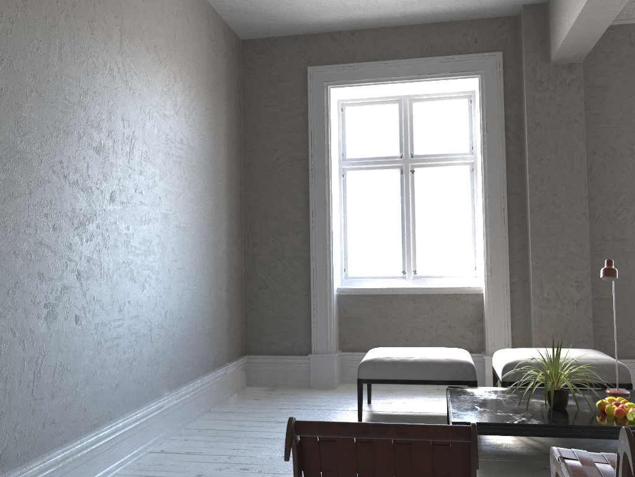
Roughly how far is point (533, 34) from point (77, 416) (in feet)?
14.4

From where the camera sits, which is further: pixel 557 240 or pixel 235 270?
pixel 235 270

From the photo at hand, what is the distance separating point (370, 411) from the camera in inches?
165

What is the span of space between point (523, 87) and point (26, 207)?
393 centimetres

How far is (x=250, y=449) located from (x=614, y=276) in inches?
96.4

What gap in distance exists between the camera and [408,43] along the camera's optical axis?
5.03m

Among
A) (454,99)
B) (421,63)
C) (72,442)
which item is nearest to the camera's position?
(72,442)

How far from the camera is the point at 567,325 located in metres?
4.51

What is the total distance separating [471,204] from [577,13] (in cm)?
198

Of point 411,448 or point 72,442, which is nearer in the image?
point 411,448

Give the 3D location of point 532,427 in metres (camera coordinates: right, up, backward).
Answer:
(0.99, -0.97, -2.82)

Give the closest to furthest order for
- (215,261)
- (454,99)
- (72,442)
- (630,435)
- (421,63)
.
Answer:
(630,435) → (72,442) → (215,261) → (421,63) → (454,99)

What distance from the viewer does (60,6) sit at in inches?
106

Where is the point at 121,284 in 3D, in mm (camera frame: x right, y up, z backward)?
(-1266, -263, -3170)

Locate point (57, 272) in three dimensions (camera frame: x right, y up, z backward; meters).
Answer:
(-1.36, -0.16, -2.63)

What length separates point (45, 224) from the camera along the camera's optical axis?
2558 mm

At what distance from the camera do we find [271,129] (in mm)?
5210

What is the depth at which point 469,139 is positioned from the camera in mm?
5286

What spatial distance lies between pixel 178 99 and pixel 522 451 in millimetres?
3258

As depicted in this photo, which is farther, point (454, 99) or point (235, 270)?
point (454, 99)

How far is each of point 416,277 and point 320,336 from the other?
3.59 ft

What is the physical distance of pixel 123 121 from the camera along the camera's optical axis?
3.23 metres

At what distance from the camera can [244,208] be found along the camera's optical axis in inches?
206
